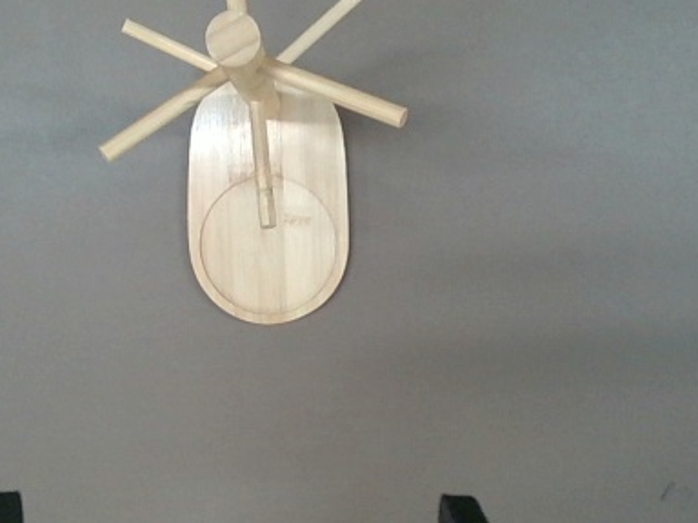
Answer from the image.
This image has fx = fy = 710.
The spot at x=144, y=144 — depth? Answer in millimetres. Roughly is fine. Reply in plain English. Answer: Depth: 599 mm.
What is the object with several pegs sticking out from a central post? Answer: A wooden mug rack
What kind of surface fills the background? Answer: A plain grey surface
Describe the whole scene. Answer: A pale wooden stand with a rounded base and several pegs branching from a central post is seen from above on a plain grey surface. The rest of the surface is mostly empty. Two dark gripper tips show at the bottom edge of the picture.
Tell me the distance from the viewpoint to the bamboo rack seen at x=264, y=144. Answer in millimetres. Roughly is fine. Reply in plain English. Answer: Approximately 450 mm.
